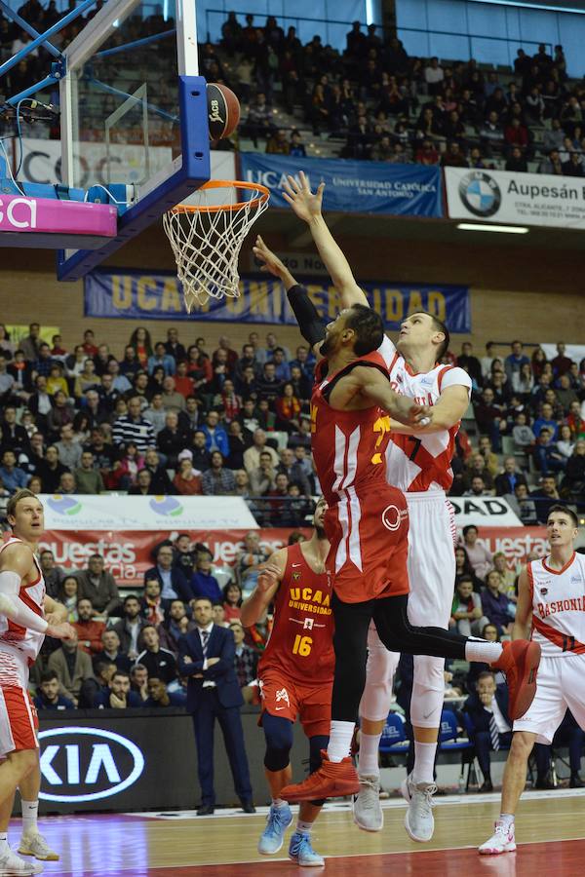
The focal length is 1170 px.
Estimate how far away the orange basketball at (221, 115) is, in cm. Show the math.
Opposite edges: (219, 83), (223, 140)
True size ≈ 35.5 cm
Apparent size = √((223 − 219)² + (140 − 83)²) = 57 px
Distance from the camera = focal length × true size / apparent size = 1170 × 35.5 / 57 = 728.7 cm
